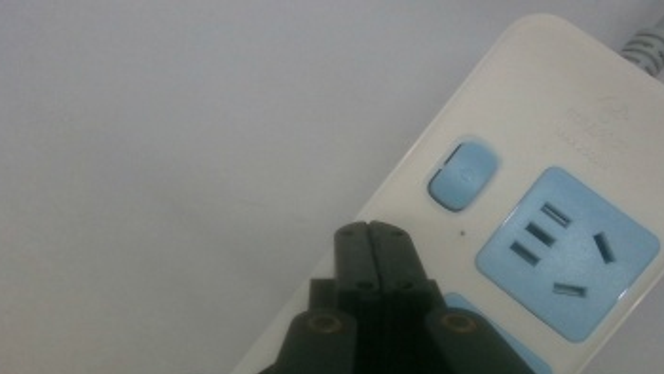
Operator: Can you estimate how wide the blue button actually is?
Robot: 12 millimetres.
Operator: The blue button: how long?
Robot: 20 millimetres.
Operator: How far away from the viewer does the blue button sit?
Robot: 111 millimetres.
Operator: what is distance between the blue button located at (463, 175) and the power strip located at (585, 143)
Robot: 33 millimetres.
